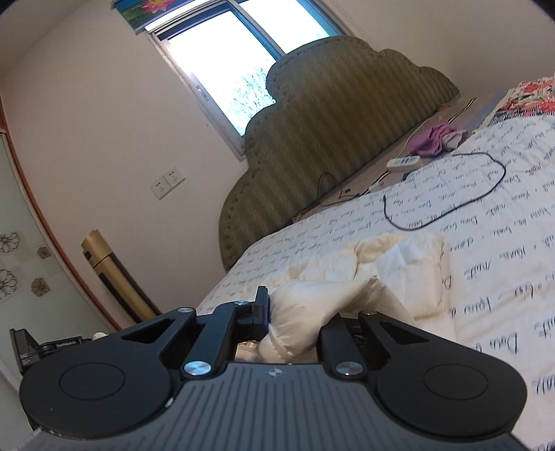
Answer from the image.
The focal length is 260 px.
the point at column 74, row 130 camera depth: 1.090 metres.
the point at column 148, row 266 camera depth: 1.277 metres.
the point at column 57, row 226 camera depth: 1.125 metres.
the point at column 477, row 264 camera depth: 0.291 metres.
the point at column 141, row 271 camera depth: 1.270 metres.
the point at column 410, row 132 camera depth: 1.426 metres.
